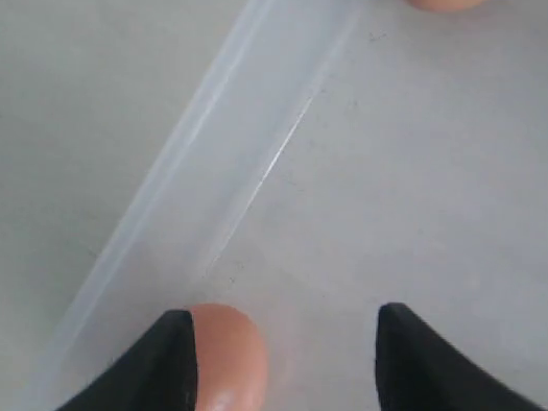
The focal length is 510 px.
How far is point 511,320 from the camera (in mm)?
162

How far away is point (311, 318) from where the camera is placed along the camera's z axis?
179mm

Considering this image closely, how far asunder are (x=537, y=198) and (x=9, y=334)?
0.202 meters

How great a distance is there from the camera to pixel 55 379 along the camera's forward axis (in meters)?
0.202

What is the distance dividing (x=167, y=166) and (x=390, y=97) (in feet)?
0.286

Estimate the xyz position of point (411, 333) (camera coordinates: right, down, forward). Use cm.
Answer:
(2.7, 2.5, 9.9)

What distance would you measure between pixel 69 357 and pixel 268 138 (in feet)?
0.375

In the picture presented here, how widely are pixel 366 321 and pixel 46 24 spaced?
0.588 feet

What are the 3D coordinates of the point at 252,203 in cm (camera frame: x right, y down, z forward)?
(-0.8, -0.1, 18.8)

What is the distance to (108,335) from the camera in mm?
198

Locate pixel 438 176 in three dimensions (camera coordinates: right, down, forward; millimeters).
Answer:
(55, -10, 172)

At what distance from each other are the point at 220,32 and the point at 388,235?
0.100 meters

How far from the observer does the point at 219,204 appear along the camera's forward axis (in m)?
0.191

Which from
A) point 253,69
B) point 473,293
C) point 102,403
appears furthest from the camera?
point 253,69

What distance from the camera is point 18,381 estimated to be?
206mm

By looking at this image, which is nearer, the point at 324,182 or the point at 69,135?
the point at 324,182

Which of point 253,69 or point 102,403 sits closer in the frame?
point 102,403

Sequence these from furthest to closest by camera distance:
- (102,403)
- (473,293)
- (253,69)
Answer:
(253,69), (473,293), (102,403)

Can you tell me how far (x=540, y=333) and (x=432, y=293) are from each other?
0.109 ft

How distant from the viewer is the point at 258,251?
7.31 inches

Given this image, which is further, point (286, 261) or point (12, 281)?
point (12, 281)

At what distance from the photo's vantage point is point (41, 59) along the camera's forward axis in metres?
0.220

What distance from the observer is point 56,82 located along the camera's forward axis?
0.216 m
